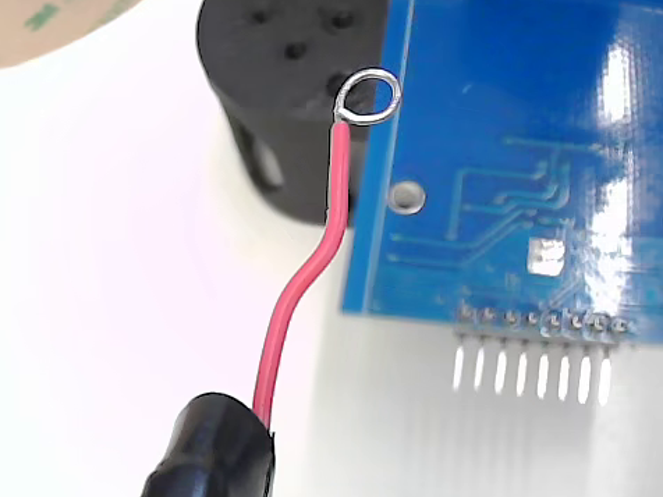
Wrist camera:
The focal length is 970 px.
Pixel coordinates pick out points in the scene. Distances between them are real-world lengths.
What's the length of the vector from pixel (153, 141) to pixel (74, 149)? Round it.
approximately 3 cm

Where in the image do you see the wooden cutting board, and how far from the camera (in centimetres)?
not in the image

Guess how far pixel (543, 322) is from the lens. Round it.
approximately 22 cm

